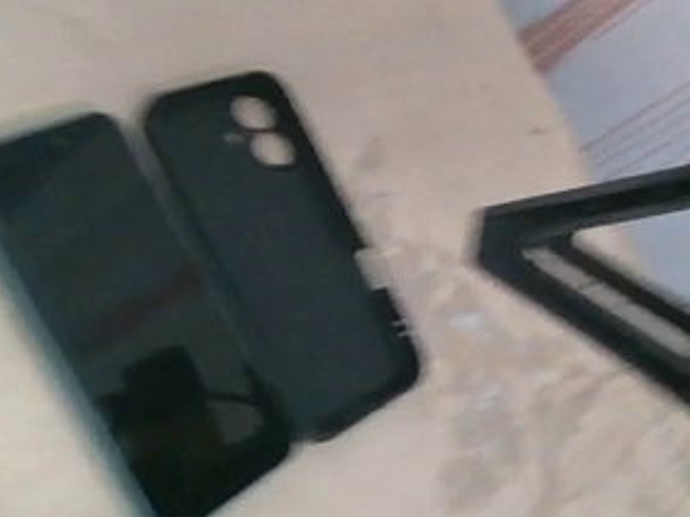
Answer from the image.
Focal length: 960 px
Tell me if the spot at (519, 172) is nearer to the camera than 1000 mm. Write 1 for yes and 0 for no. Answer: 1
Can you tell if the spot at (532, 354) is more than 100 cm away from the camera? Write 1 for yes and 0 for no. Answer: 0
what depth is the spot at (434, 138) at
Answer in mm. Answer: Around 476 mm.
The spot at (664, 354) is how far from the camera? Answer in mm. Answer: Estimated at 232 mm.
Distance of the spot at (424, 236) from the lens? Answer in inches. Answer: Depth: 18 in.
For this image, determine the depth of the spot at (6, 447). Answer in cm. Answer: The camera is 30 cm from the spot at (6, 447).
